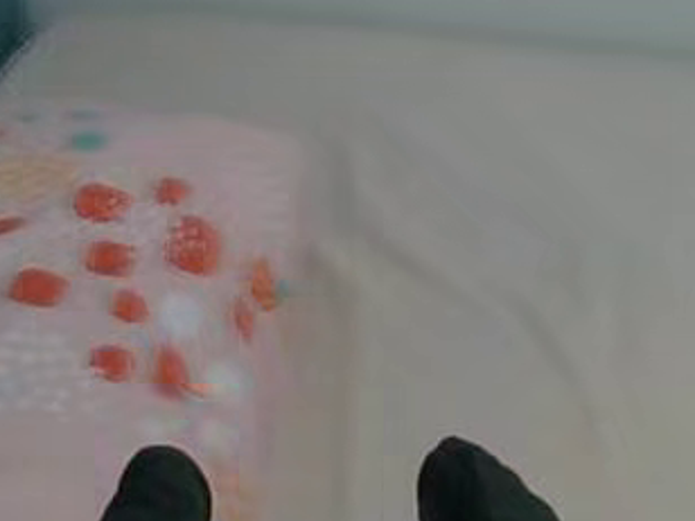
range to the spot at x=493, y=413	555 millimetres
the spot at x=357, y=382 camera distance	564 millimetres
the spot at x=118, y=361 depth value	419 millimetres
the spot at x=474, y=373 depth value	579 millimetres
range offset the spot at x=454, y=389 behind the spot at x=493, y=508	482 millimetres
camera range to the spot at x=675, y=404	573 millimetres
